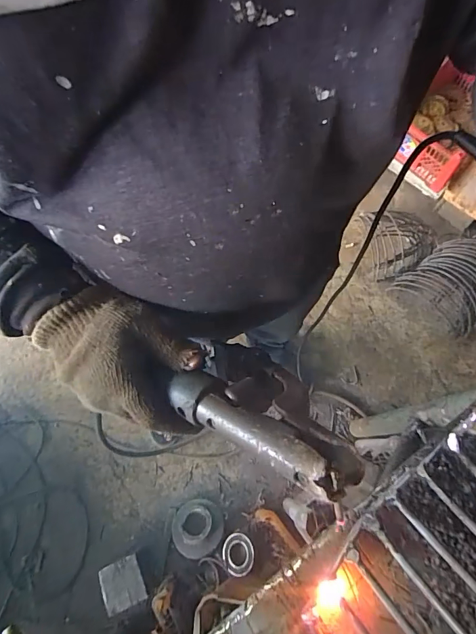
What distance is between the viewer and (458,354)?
1212mm

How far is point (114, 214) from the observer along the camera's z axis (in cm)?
23.2

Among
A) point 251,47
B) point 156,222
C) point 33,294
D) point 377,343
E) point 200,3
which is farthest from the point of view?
point 377,343

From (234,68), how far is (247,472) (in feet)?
3.518

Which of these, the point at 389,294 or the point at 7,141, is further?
the point at 389,294

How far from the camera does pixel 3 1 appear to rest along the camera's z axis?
0.386 ft

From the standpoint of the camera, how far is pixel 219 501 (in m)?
1.056

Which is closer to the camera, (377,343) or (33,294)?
(33,294)

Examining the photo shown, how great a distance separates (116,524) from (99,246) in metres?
1.028

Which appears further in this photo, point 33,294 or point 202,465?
point 202,465

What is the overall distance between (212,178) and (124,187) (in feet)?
0.172

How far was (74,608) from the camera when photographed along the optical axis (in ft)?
3.110

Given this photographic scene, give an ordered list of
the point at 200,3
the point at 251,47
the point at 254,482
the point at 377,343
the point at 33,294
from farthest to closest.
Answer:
the point at 377,343, the point at 254,482, the point at 33,294, the point at 251,47, the point at 200,3

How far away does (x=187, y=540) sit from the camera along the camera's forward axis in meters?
0.981

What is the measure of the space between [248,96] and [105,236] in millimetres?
118

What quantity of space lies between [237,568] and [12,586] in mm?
583

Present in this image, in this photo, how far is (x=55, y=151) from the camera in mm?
191

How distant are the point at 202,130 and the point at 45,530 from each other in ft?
3.882

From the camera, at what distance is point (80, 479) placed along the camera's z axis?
109.3 cm

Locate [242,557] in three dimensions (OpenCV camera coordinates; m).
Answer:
(0.010, 0.584, 0.949)

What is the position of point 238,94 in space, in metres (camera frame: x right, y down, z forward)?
(0.000, -0.116, 0.195)

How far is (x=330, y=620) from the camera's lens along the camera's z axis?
244 millimetres

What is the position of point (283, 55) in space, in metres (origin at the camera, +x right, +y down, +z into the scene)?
(0.022, -0.128, 0.184)
